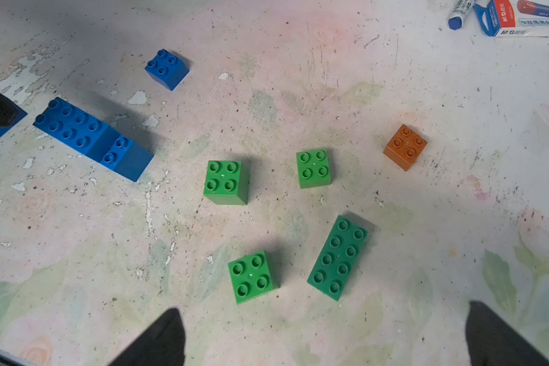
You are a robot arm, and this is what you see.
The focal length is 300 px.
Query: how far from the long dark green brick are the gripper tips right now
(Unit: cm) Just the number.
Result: 19
